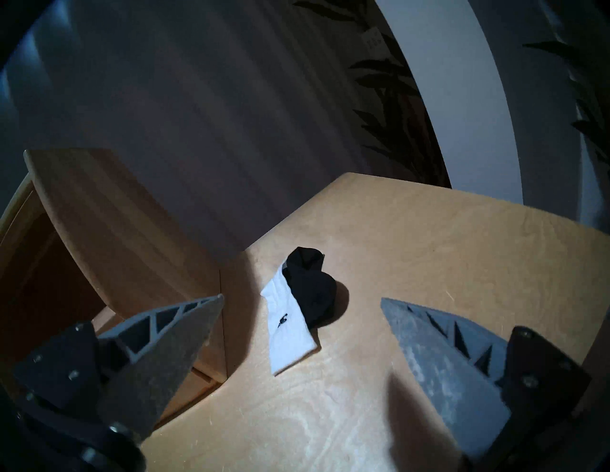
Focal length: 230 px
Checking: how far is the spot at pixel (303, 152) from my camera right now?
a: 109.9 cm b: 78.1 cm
a
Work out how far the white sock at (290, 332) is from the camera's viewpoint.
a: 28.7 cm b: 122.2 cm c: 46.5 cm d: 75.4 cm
a
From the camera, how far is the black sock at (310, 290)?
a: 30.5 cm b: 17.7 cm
a
